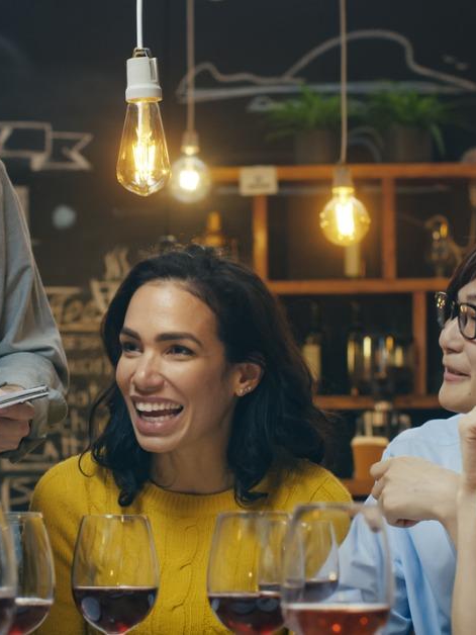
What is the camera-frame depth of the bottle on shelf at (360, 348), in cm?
530.9
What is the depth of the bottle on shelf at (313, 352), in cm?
542.2
